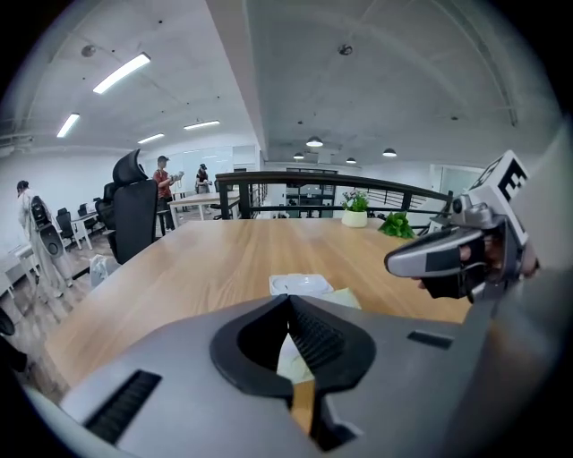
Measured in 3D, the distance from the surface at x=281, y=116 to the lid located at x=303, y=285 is 18.2 ft.
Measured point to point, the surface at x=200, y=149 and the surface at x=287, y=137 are 12.4 ft apart.
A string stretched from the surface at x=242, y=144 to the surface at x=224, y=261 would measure 17.7 ft.
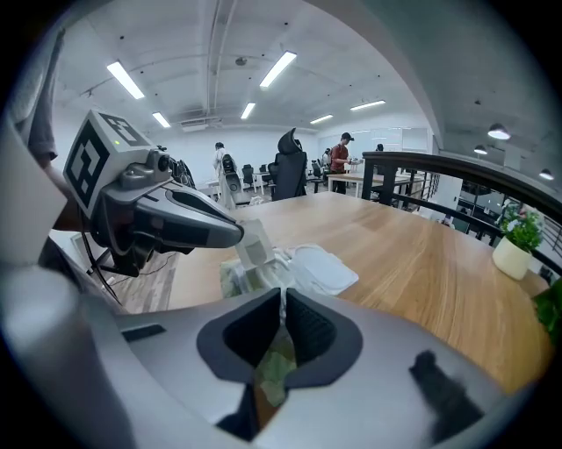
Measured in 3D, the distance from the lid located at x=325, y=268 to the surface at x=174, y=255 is 7.5 ft.
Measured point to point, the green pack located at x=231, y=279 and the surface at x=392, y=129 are 19.0 ft apart.
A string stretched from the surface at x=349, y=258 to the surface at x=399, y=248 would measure 0.5 ft.
